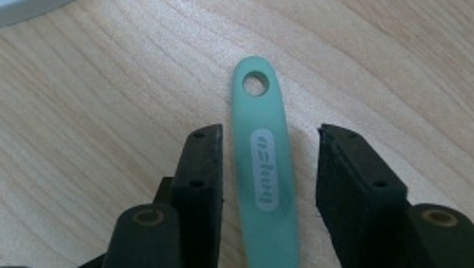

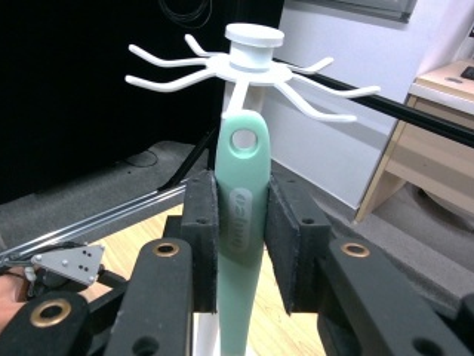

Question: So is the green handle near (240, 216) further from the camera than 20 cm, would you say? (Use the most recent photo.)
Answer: no

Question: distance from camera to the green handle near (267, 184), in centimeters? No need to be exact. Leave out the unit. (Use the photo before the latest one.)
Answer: 12

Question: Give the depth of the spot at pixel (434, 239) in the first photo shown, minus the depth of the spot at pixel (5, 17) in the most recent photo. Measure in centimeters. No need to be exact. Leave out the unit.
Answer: -91

